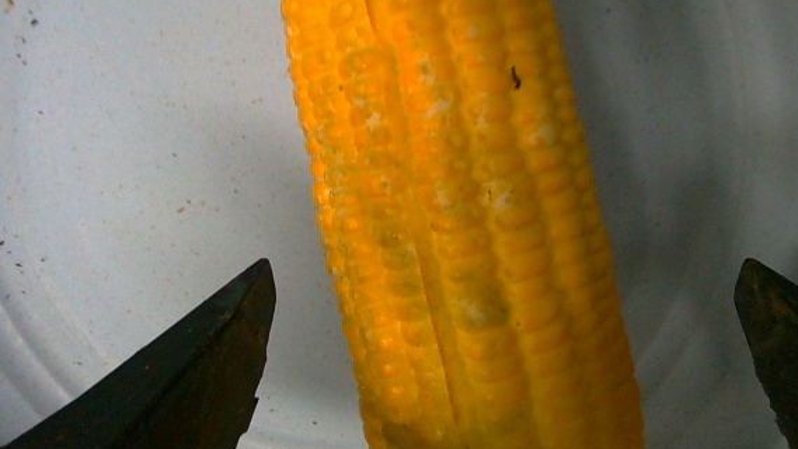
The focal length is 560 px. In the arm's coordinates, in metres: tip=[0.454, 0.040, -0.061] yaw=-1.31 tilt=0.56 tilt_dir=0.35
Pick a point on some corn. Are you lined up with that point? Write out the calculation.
Corn: at (435, 128)
Where the gripper would land: (493, 273)
Error right in the image: about -0.009 m
Error up in the image: about 0.025 m
Image right, in the arm's axes = (cos(yaw), sin(yaw)) = (cos(-1.31), sin(-1.31)) = (0.258, -0.966)
Image up, in the arm's axes = (-sin(yaw), cos(yaw)) = (0.966, 0.258)
Move = error right * image right + error up * image up = -0.009 * (0.258, -0.966) + 0.025 * (0.966, 0.258) = (0.022, 0.015) m
Goal = tip + move = (0.454, 0.040) + (0.022, 0.015) = (0.476, 0.055) m
Length of the move = sqrt(0.022^2 + 0.015^2) = 0.027 m
Lined up (within 0.02 m)? 0.027 >= 0.02, so no
